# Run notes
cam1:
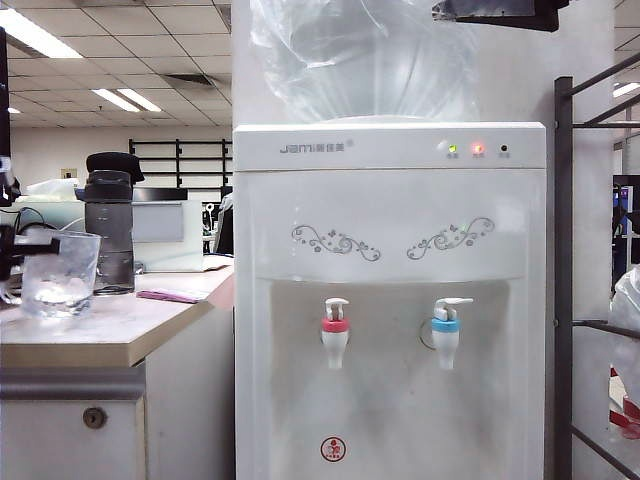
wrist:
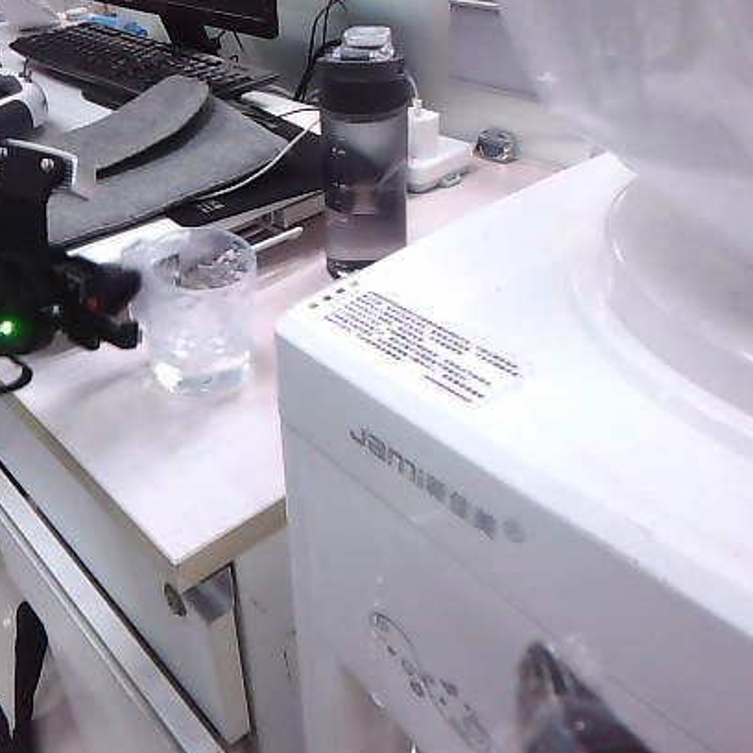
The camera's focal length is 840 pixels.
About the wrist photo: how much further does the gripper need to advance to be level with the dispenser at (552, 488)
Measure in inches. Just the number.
4.1
